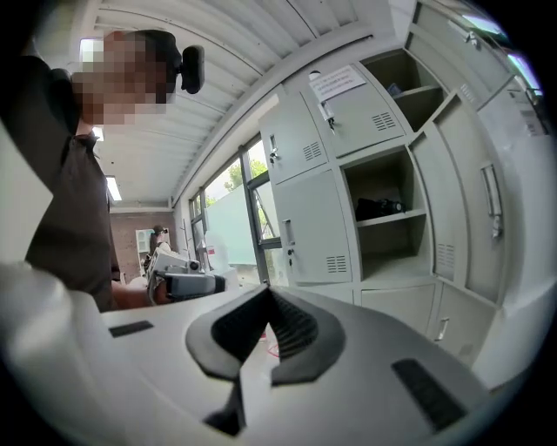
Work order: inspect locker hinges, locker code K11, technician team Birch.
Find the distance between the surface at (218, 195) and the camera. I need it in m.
Roughly 2.51 metres from the viewpoint.
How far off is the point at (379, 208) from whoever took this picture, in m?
Roughly 0.45 metres.
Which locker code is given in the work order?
K11
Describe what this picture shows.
A fisheye view from a gripper shows its dark jaws in front of grey metal lockers, with a person in a dark shirt standing on the left near some windows.
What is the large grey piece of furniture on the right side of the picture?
a metal storage cabinet
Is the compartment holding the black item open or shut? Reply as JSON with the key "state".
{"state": "open"}
